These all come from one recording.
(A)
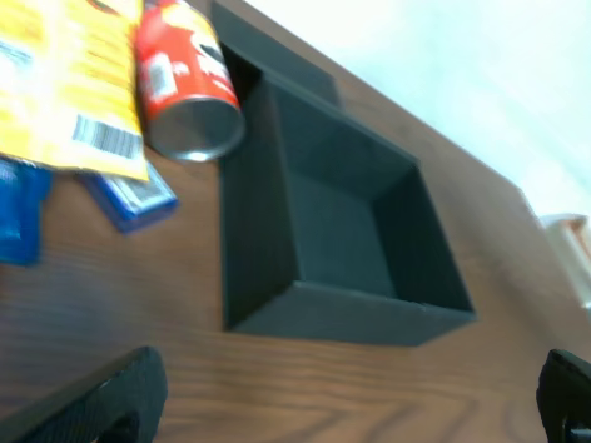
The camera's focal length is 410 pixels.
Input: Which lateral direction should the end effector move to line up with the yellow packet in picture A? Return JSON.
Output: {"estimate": "left"}
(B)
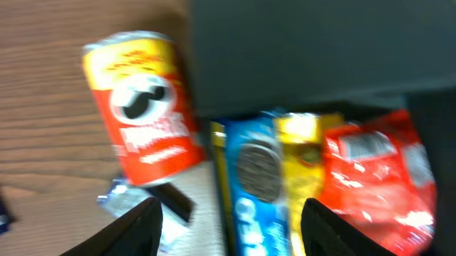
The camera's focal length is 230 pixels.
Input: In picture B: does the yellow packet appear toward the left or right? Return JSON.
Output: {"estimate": "right"}
